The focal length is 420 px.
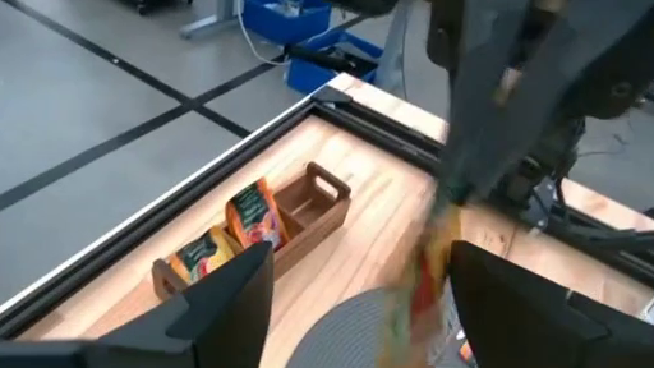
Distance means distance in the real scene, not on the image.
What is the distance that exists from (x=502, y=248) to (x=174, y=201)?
0.460m

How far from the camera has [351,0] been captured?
0.179 m

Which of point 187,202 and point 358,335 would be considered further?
point 187,202

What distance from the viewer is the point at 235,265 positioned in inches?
3.48

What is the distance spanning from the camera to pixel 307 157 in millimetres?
658

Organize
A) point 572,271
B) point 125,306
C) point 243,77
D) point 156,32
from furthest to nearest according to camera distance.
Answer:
point 156,32 > point 243,77 > point 572,271 > point 125,306

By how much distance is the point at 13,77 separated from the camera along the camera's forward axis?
2016mm

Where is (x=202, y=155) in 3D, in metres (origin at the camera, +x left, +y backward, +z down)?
(0.563, -1.871, -0.130)

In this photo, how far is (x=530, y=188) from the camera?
62.4 centimetres

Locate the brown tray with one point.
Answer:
[313,226]

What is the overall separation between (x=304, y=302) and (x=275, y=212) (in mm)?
108

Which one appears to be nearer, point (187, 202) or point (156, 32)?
point (187, 202)

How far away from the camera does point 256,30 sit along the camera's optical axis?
2.853 metres

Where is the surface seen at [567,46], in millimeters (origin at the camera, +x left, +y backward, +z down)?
(-59, -102, -34)

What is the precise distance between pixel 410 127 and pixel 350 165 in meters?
0.158

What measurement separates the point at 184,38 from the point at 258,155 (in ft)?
7.689

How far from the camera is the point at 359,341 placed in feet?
1.456

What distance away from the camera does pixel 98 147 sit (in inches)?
69.98
